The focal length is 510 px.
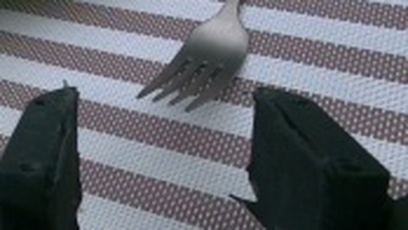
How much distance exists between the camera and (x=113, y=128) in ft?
0.59

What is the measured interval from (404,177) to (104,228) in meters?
0.09

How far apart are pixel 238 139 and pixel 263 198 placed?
0.245 feet

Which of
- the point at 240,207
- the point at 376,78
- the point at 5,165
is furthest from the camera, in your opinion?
the point at 376,78

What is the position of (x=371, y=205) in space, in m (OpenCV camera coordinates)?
(0.023, 0.012, 0.076)

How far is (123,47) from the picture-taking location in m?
0.20

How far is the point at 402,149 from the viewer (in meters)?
0.17

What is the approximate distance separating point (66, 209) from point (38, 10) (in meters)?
0.15

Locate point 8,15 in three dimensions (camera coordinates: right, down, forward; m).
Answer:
(-0.086, -0.044, 0.213)

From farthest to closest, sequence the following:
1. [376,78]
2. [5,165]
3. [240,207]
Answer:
1. [376,78]
2. [240,207]
3. [5,165]

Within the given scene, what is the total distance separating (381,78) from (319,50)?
2.2 cm

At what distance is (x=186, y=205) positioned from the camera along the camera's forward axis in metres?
0.16

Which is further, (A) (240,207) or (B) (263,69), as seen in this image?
(B) (263,69)

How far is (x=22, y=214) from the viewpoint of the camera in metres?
0.07

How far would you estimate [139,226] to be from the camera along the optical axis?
16.0 centimetres

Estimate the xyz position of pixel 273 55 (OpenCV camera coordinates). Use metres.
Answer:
(0.024, -0.022, 0.190)

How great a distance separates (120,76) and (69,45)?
28mm

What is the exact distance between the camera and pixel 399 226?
0.235ft

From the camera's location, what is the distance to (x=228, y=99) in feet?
0.60

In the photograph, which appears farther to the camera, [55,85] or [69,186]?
[55,85]

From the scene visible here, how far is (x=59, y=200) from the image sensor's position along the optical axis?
7.4 centimetres

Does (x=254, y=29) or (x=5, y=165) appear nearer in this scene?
(x=5, y=165)

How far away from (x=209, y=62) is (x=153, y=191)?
0.169ft
